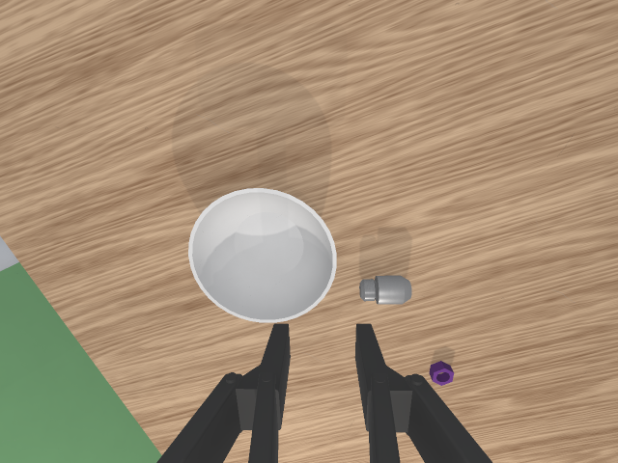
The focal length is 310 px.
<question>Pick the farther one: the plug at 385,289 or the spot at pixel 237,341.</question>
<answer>The spot at pixel 237,341.</answer>
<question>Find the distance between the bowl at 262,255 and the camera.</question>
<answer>26.8cm.</answer>
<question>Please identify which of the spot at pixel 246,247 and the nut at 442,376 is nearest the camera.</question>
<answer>The spot at pixel 246,247.</answer>
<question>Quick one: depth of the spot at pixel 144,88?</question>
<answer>22.8cm.</answer>
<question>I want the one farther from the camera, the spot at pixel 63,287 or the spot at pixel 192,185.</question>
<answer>The spot at pixel 63,287.</answer>
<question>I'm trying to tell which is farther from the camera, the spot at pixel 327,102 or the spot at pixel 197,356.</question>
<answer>The spot at pixel 197,356.</answer>
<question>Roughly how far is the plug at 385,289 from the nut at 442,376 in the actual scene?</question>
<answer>13.1cm.</answer>
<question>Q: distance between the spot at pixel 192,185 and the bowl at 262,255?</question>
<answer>8.1cm.</answer>
